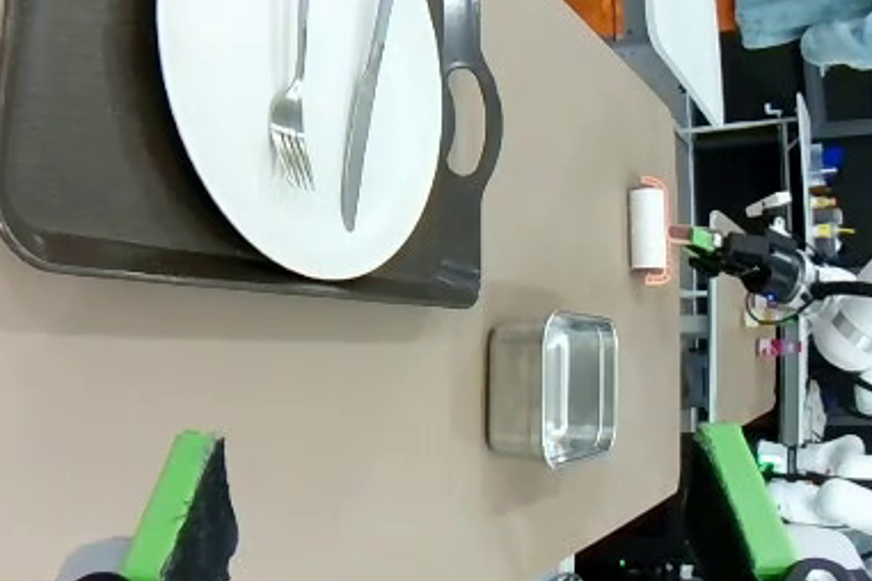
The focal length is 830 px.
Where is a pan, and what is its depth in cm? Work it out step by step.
Position in the image: (548, 385)
Edge pixels: (551, 314), (551, 467)
Apparent span = 467 − 314 = 153 px
True span ≈ 12.2 cm
Depth = focal length × true span ÷ apparent span = 830 × 12.2 ÷ 153 = 66.2 cm
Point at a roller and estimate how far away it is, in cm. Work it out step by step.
Position in the image: (651, 232)
Edge pixels: (647, 177), (652, 284)
Apparent span = √((652 − 647)² + (284 − 177)²) = 107 px
True span ≈ 14.4 cm
Depth = focal length × true span ÷ apparent span = 830 × 14.4 ÷ 107 = 111.7 cm
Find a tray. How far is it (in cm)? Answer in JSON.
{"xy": [65, 1], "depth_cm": 33.1}
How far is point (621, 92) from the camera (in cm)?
104.5
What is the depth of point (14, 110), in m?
0.307
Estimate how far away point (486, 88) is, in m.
0.636
